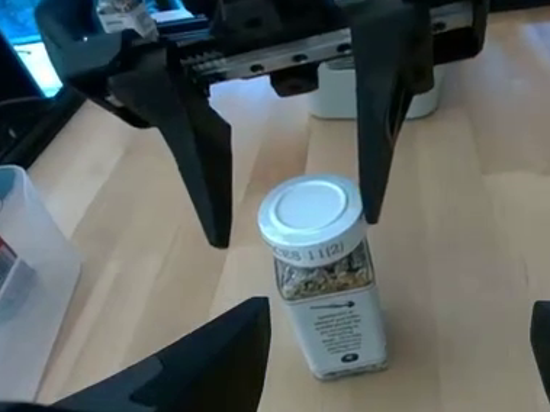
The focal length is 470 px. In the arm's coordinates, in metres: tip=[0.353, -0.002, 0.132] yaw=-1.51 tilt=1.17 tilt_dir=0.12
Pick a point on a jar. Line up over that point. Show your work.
Jar: at (311, 221)
Going straight down, the gripper lands: below the image
Offset right in the image: about -0.030 m
Offset up in the image: about 0.076 m
Image right, in the arm's axes = (cos(yaw), sin(yaw)) = (cos(-1.51), sin(-1.51)) = (0.061, -0.998)
Image up, in the arm's axes = (-sin(yaw), cos(yaw)) = (0.998, 0.061)
Move = offset right * image right + offset up * image up = -0.030 * (0.061, -0.998) + 0.076 * (0.998, 0.061) = (0.074, 0.035) m
Target = tip + move = (0.353, -0.002) + (0.074, 0.035) = (0.427, 0.033) m
Distance to move = sqrt(0.074^2 + 0.035^2) = 0.082 m
Already lined up (within 0.02 m)? 0.082 >= 0.02, so no
